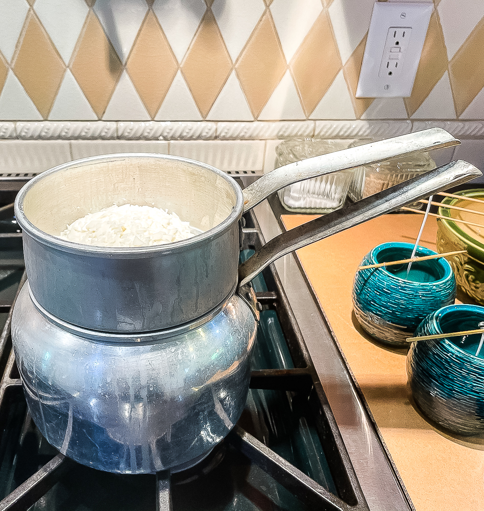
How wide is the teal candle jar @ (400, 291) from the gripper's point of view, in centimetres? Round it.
I'd estimate 9 cm.
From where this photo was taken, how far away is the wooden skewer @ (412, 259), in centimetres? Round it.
Around 54 cm.
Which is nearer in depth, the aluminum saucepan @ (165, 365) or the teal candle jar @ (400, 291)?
Looks like the aluminum saucepan.
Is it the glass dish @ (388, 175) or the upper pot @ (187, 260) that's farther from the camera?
The glass dish is deeper.
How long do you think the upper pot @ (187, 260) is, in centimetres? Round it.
Roughly 28 cm.
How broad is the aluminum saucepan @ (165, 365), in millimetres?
154 mm or so.
